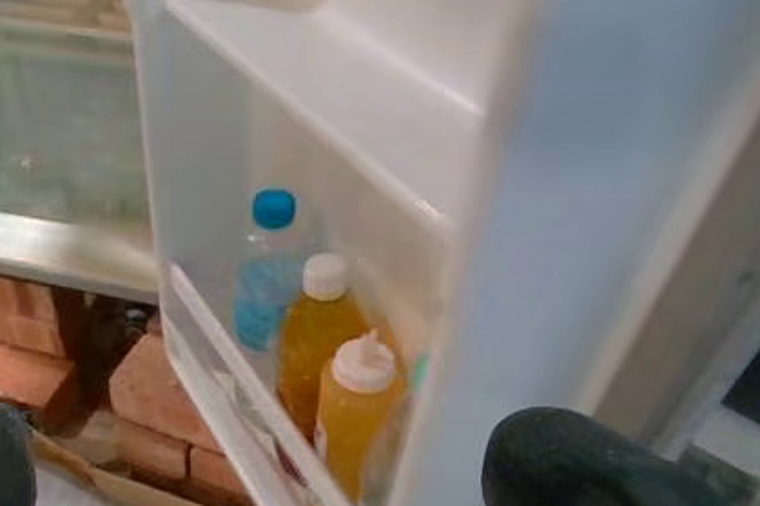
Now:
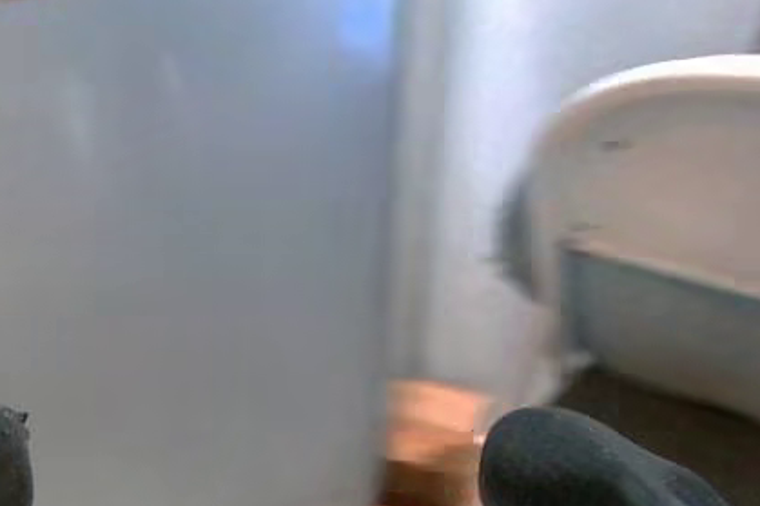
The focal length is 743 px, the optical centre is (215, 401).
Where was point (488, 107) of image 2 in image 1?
out of view
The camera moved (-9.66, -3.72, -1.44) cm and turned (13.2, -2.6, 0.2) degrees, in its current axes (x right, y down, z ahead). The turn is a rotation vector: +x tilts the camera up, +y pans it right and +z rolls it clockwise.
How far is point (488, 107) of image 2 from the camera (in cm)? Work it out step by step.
In image 1: out of view, so can't triangulate
Depth ≈ 89.9 cm
